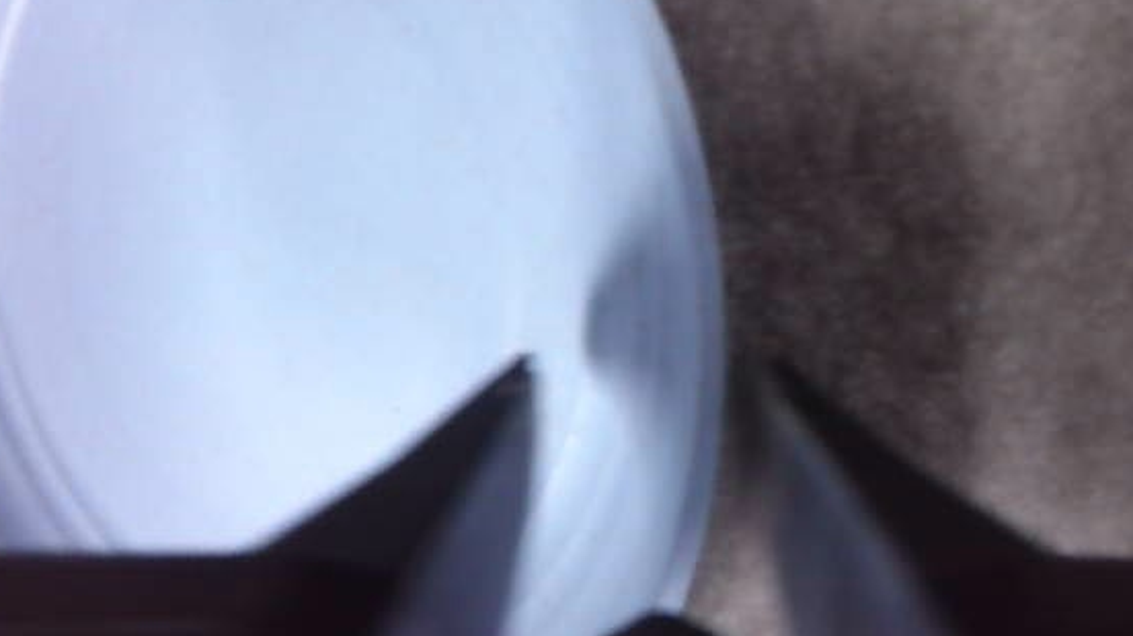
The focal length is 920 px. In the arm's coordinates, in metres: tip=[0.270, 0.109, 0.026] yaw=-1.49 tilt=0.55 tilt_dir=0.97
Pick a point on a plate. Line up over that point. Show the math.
Plate: at (335, 128)
Where the gripper would land: (690, 399)
Gap right in the image ≈ -0.061 m
Gap up in the image ≈ 0.040 m
Image right, in the arm's axes = (cos(yaw), sin(yaw)) = (cos(-1.49), sin(-1.49)) = (0.081, -0.997)
Image up, in the arm's axes = (-sin(yaw), cos(yaw)) = (0.997, 0.081)
Move = gap right * image right + gap up * image up = -0.061 * (0.081, -0.997) + 0.040 * (0.997, 0.081) = (0.035, 0.064) m
New position = tip + move = (0.270, 0.109) + (0.035, 0.064) = (0.305, 0.173) m
Distance to move = sqrt(0.035^2 + 0.064^2) = 0.073 m
Lined up already (within 0.02 m)? 0.073 >= 0.02, so no
